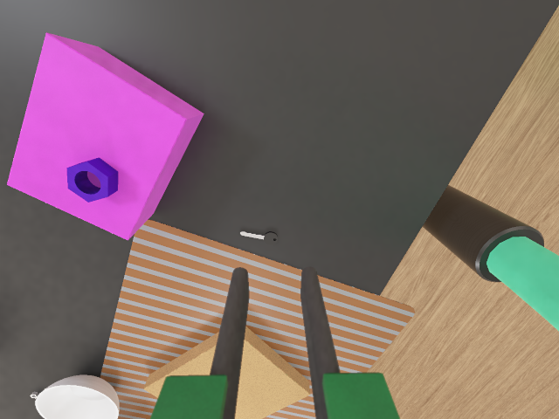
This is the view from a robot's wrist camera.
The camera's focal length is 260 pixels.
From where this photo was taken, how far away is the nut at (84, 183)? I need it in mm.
roughly 228 mm
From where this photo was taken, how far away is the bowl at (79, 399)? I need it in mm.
roughly 451 mm
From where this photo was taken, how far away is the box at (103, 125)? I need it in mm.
roughly 217 mm
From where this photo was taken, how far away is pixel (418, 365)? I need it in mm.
roughly 1681 mm
